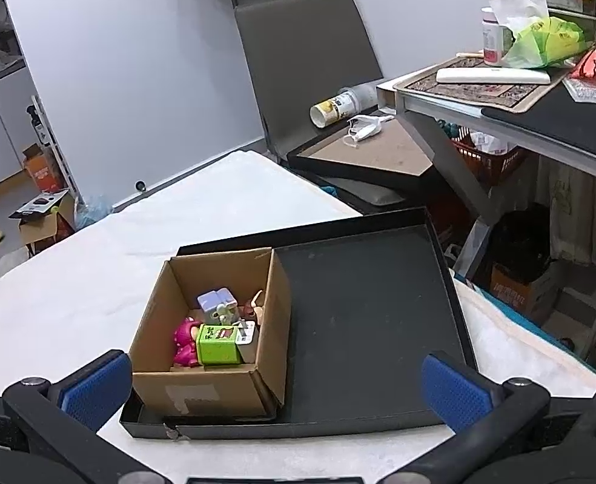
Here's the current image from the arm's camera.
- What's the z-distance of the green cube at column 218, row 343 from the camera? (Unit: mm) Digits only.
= 502
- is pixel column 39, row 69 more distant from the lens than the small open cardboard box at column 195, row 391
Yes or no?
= Yes
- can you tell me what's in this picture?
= two gripper fingers with blue pads reach over a black tray holding an open cardboard box of small colorful toys, with a grey chair and a cluttered desk behind.
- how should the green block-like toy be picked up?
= come down from above and grip it gently by opposite sides, without snagging the things packed around it.
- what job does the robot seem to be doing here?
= it looks like it's moving small toys between the cardboard box and the black tray.
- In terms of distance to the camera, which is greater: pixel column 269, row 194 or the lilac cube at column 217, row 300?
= pixel column 269, row 194
